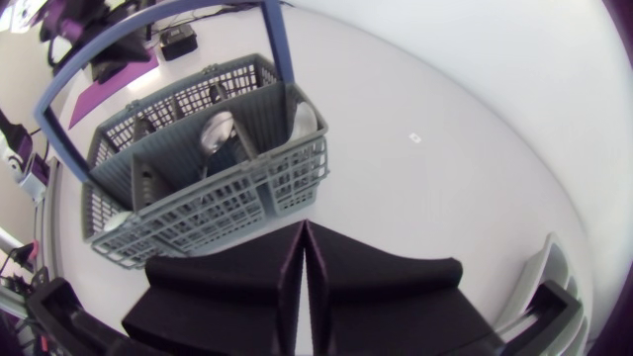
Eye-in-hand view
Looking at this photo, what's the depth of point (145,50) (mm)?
~179 millimeters
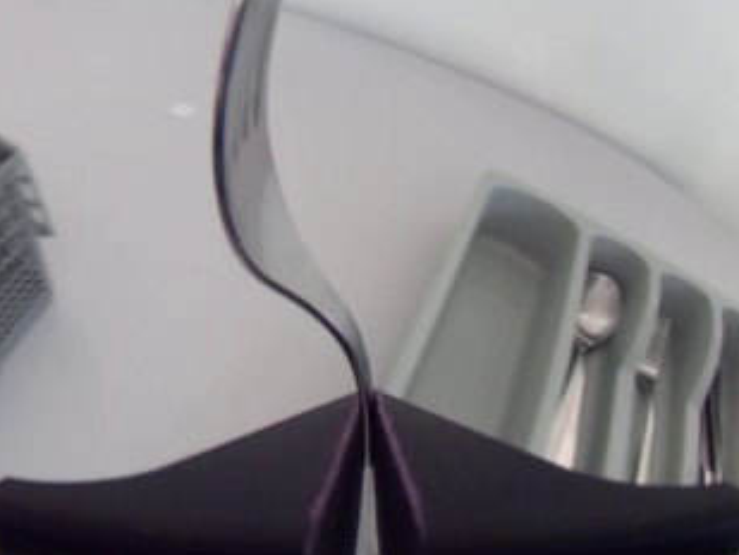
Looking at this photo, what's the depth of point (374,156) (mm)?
~471 millimeters
